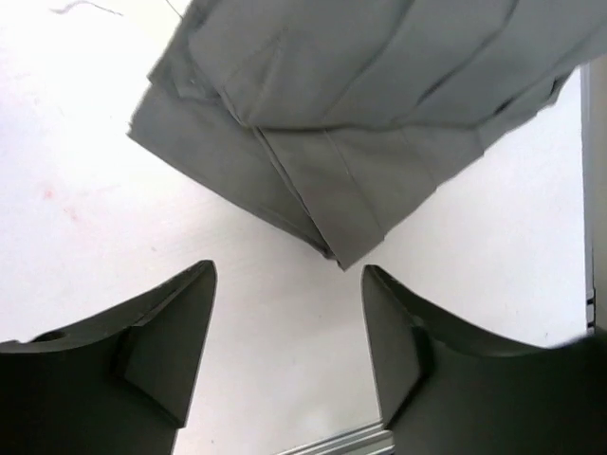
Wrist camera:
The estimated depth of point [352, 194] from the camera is 28 centimeters.
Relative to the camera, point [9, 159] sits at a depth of 24 centimeters.
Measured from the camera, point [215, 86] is 25 centimeters away.
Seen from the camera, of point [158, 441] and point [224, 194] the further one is point [224, 194].
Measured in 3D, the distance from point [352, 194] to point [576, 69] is 21 centimeters.
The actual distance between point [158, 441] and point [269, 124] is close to 20 centimeters.
